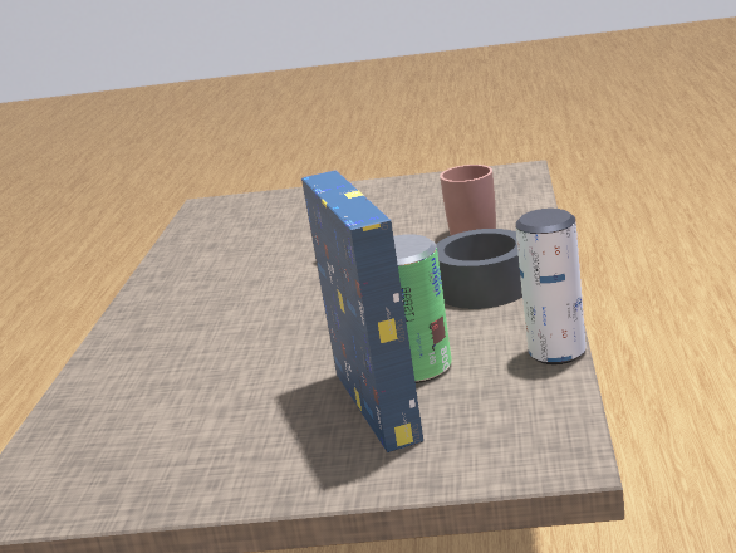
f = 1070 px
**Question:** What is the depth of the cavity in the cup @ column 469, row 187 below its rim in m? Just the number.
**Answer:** 0.079

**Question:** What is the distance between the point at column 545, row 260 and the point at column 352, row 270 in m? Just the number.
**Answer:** 0.189

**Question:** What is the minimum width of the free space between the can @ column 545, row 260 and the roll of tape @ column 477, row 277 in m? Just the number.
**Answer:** 0.098

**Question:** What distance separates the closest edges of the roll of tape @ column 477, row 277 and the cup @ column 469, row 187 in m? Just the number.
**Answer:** 0.072

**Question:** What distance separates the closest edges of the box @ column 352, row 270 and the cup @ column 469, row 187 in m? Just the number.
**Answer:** 0.290

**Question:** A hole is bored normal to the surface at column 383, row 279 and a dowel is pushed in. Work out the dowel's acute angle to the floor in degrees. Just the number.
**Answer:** 0

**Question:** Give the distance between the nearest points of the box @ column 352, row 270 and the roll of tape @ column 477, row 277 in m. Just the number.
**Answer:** 0.138

